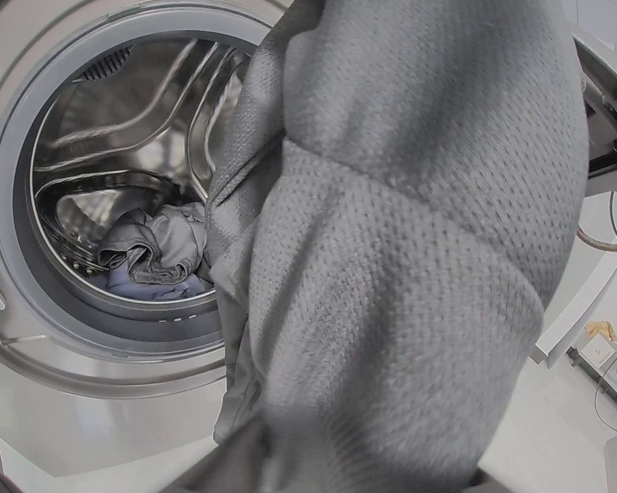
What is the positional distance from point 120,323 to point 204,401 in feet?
0.61

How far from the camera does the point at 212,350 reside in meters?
0.28

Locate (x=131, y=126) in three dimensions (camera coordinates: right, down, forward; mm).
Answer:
(-279, -196, 327)

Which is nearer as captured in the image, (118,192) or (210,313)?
(210,313)

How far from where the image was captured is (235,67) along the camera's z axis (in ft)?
1.27

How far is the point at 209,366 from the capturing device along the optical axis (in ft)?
0.93

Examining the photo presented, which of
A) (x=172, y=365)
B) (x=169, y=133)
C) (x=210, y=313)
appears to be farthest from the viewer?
(x=169, y=133)

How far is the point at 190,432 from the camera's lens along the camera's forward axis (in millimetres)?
337

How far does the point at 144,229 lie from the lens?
0.33 meters

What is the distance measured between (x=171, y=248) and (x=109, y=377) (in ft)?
0.64

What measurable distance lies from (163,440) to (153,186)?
0.45m

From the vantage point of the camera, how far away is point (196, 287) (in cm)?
32.9

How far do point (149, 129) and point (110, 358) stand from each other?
1.122ft

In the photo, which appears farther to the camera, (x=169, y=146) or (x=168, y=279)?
(x=169, y=146)

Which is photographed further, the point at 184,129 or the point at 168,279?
the point at 184,129

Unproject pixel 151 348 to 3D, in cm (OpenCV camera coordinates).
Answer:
(-17.2, 10.4, 22.4)

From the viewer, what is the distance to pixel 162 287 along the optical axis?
0.30 meters

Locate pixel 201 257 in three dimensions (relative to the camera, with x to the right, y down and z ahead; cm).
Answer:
(-16.6, 1.5, 36.7)

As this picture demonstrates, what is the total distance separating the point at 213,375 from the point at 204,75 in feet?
1.53

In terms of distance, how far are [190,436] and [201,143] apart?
21.09 inches

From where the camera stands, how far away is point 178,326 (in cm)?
26.7

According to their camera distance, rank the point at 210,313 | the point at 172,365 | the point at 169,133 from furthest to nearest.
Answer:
the point at 169,133 > the point at 210,313 > the point at 172,365

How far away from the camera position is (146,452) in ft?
0.96
